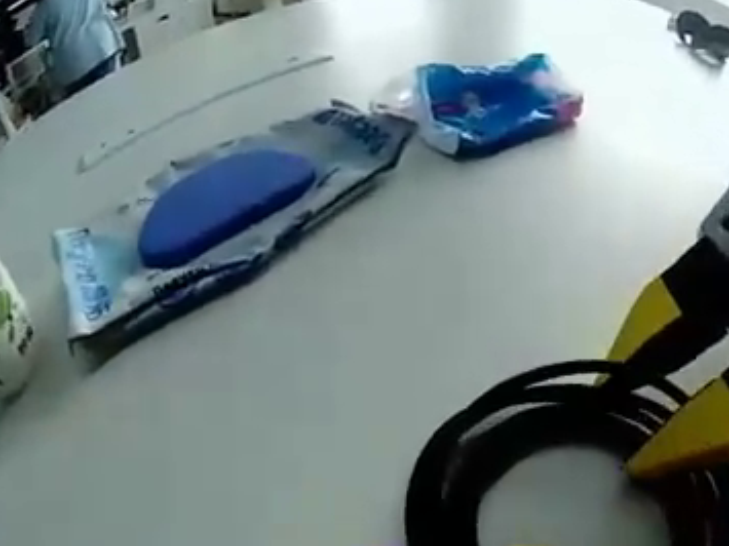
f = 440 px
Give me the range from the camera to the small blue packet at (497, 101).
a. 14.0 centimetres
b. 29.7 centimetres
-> b
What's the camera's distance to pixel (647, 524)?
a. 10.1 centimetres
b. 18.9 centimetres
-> a
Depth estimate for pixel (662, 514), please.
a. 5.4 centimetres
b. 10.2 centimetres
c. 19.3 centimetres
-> b
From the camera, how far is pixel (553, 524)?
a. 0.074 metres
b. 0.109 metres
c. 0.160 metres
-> b
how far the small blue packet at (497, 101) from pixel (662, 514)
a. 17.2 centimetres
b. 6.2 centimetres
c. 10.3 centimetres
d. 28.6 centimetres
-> d
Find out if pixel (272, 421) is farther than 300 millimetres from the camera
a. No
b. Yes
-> a
